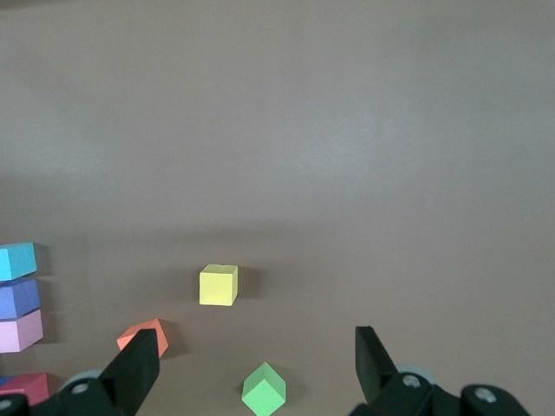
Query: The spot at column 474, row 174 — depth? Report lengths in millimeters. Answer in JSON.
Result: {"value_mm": 626}
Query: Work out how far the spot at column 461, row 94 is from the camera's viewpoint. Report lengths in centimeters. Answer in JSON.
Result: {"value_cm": 61}
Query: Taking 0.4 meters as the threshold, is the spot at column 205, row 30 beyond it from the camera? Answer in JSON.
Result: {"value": true}
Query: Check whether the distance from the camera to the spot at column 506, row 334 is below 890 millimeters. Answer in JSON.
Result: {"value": true}
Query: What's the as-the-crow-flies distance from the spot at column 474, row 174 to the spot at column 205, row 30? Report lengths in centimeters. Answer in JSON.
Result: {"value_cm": 57}
